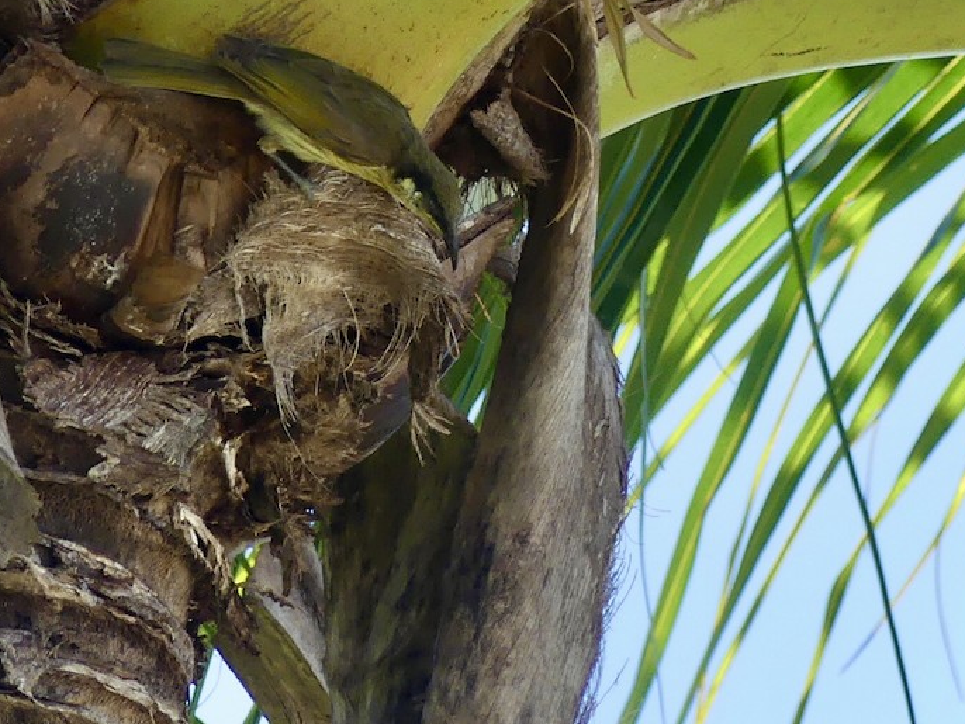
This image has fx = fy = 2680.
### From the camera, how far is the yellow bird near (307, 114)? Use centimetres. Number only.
114.7

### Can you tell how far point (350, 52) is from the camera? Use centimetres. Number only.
117.9

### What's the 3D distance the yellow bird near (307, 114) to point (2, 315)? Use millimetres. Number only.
155

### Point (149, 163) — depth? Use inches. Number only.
45.5

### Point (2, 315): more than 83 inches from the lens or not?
No.

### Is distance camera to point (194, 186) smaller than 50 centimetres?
No.

